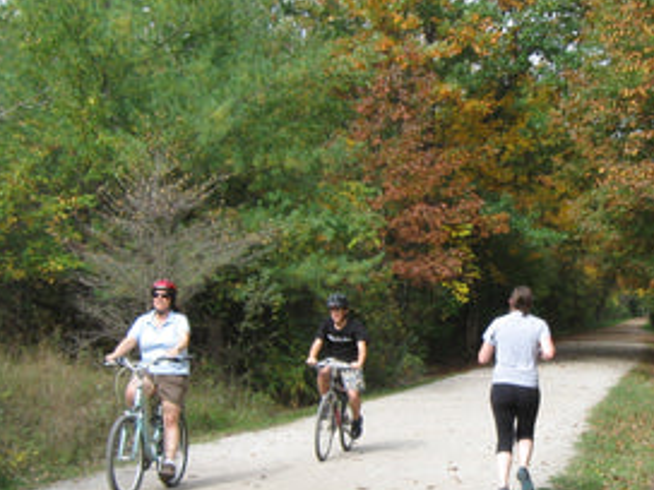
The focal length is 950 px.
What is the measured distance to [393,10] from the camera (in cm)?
2857

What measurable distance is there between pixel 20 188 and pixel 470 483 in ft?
33.0

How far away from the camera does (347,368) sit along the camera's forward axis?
11.0 m

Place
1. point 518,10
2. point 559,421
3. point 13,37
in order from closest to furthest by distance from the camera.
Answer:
point 559,421 < point 13,37 < point 518,10

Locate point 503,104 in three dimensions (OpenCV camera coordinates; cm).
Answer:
(581, -465, 3095)

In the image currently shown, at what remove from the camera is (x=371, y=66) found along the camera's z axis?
24.8 meters

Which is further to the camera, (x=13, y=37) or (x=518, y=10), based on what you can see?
(x=518, y=10)

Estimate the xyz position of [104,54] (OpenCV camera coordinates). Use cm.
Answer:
(-387, -338, 1760)

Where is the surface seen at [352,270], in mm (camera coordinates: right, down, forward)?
(504, 484, 18456)

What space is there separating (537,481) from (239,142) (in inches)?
416

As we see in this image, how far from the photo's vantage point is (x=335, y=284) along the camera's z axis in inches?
736

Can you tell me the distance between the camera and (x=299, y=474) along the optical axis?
32.6ft

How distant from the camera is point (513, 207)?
29428 mm

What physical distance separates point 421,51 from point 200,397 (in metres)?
14.2

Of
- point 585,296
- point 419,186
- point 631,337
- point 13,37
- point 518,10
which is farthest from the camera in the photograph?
point 585,296

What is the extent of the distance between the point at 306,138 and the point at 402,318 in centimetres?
731

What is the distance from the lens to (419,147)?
1012 inches

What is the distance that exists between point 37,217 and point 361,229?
602 centimetres

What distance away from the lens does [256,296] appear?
57.3ft

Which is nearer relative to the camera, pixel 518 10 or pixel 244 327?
pixel 244 327

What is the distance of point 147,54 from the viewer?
17.9 meters

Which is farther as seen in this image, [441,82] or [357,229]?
[441,82]

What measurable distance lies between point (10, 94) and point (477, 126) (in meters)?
16.5
